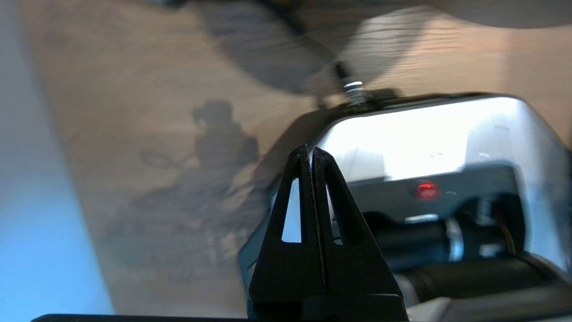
| viewer distance to the surface at (236, 119) | 58.9 centimeters |
| the surface at (89, 146) z-depth | 60.5 centimeters |
| depth to the surface at (300, 115) | 60.4 centimeters |
| range the surface at (244, 108) to the surface at (259, 95) | 4.0 centimeters |
| measured depth of the surface at (259, 95) | 58.1 centimeters |
| Euclidean distance the surface at (271, 40) to the surface at (89, 146) | 44.1 centimeters |
| the surface at (244, 108) z-depth | 58.2 centimeters |
